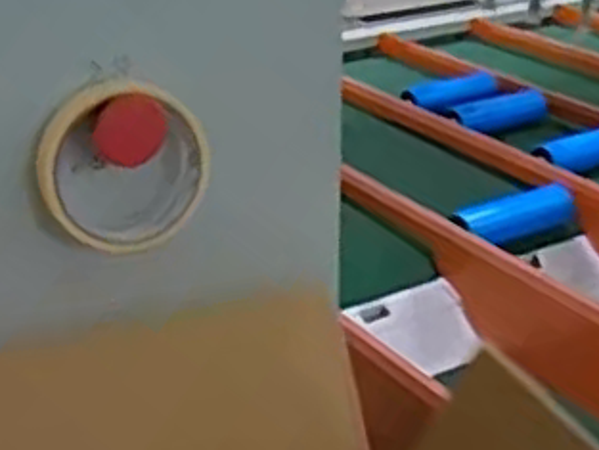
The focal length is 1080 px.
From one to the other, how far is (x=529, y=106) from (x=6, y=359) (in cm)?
81.4

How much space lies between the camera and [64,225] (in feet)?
1.881

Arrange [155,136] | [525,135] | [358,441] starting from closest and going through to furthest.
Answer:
[155,136]
[358,441]
[525,135]

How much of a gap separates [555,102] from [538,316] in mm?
531

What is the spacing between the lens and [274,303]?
0.695 meters

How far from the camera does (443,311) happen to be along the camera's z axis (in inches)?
38.11

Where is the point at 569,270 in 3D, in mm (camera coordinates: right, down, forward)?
(263, 45, 1059)

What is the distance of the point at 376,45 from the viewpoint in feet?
5.343

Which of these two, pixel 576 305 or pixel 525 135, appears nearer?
pixel 576 305

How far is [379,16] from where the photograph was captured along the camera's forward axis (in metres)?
1.713

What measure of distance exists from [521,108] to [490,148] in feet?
0.256

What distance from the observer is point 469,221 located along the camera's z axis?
1007 millimetres

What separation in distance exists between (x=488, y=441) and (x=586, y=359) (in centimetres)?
29.0

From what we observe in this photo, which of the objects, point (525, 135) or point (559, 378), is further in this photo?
point (525, 135)

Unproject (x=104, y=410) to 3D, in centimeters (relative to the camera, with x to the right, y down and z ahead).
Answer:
(-12.8, 12.1, 70.8)

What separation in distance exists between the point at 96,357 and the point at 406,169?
677 millimetres

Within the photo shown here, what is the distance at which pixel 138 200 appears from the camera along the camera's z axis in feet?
1.924

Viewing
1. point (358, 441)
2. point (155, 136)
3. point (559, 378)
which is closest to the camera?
point (155, 136)

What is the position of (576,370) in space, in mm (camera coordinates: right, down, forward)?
(224, 117, 881)

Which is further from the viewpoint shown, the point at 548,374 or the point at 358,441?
the point at 548,374

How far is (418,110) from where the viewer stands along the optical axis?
4.297ft

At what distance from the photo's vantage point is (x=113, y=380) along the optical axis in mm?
705

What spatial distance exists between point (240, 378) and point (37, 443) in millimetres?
138
